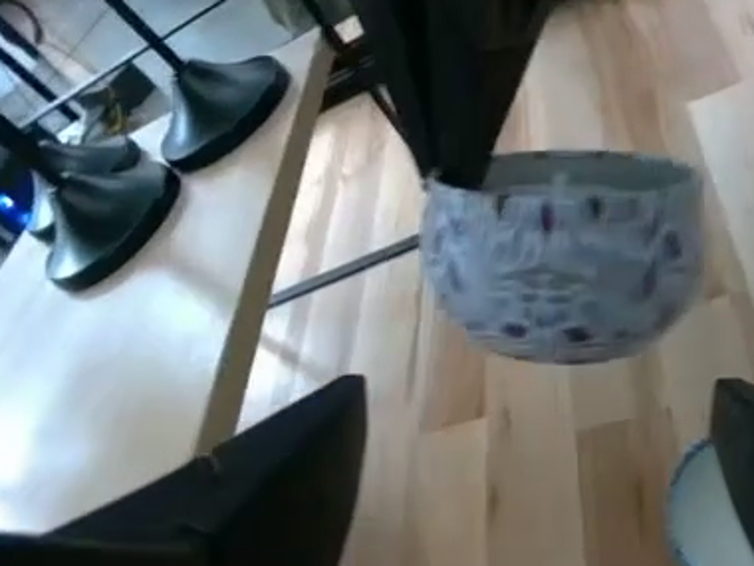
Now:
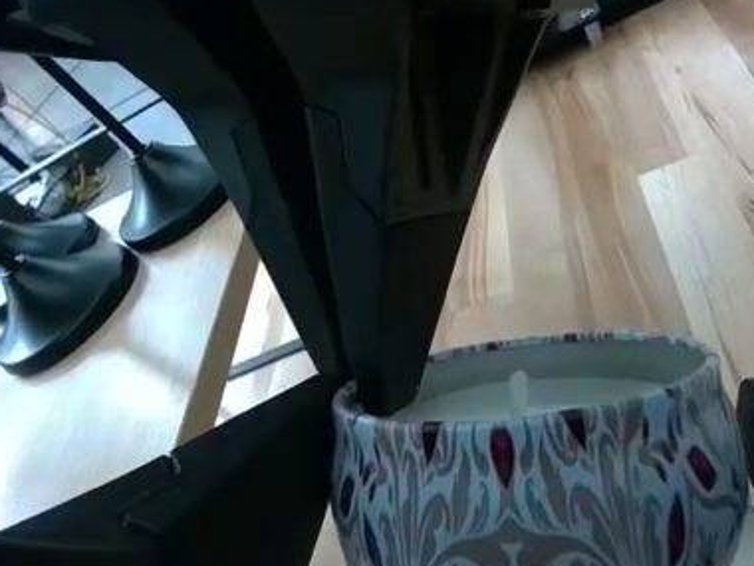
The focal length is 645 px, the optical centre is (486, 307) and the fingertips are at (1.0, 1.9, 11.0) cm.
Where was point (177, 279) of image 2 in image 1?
[218, 197]
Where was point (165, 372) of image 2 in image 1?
[209, 285]
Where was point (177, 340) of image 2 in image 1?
[220, 255]
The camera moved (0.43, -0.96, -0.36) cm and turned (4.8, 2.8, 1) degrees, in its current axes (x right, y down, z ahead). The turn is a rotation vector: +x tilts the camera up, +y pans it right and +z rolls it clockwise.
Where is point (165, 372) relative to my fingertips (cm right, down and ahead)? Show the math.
Same point in image 1: (209, 285)
Lens distortion: small
With the camera's turn undone = (209, 285) rotated by (-4.8, -2.8, -1) degrees = (171, 344)
Parallax in y = 344 - 372 = -28 px
Pixels from centre = 344 - 307 = 37 px
Depth = (focal length * move down - pixels from centre * move ahead) / parallax = (645 * (-0.96) - 37 * (-0.36)) / (-28) = (-619.2 - (-13.32)) / (-28) = -605.88 / (-28) = 21.6 cm
Right of the camera = (x - centre x) * depth / focal length = (165 - 486) * 21.6 / 645 = -10.7 cm
Down from the camera = (y - centre y) * depth / focal length = (372 - 307) * 21.6 / 645 = 2.2 cm
From the fingertips = (right, down, depth) - fingertips = (-10.7, 2.2, 21.6) - (1.0, 1.9, 11.0) = (-11.7, 0.3, 10.6) cm
Between the fingers? no
